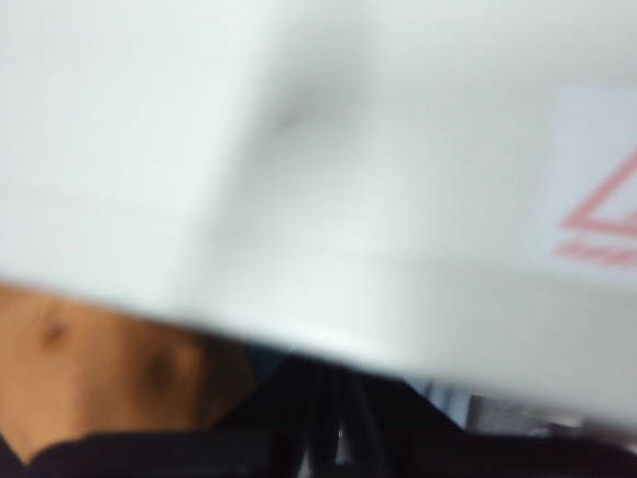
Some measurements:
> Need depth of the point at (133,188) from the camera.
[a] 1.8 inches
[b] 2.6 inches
[b]
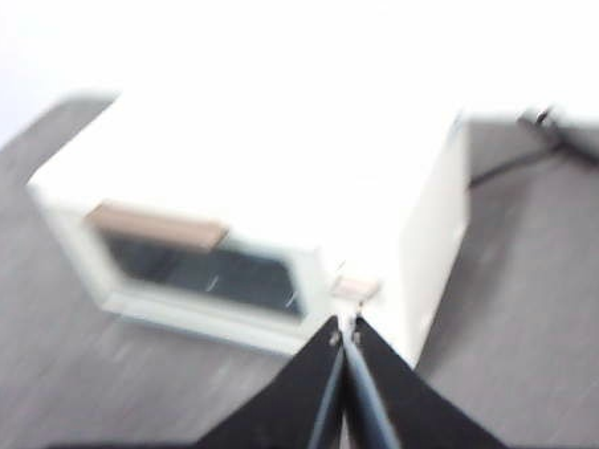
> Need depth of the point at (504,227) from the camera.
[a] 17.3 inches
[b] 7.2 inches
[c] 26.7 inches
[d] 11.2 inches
[c]
